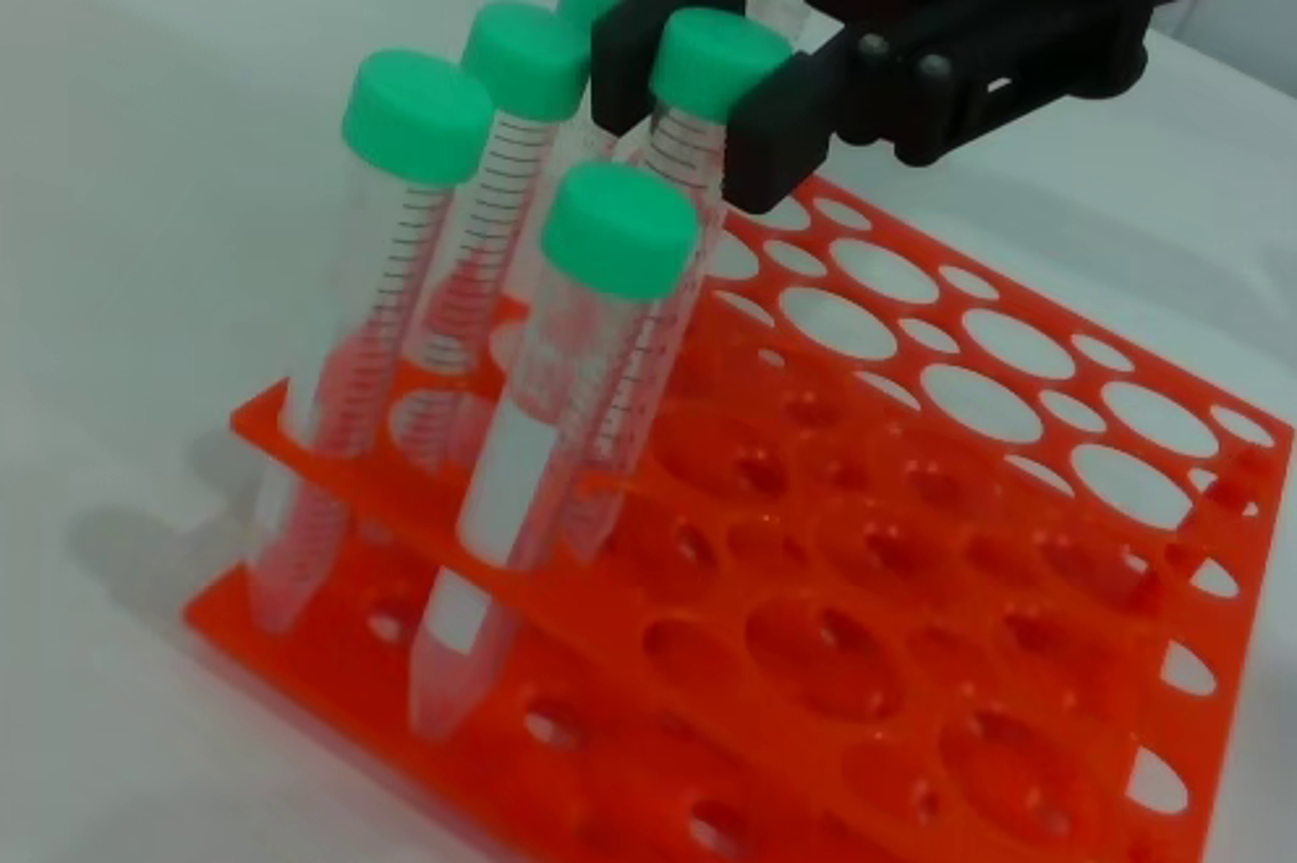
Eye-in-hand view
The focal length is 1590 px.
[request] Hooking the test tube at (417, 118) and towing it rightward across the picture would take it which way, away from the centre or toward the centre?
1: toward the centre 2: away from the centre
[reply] 1
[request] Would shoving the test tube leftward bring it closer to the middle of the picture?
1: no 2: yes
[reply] 1
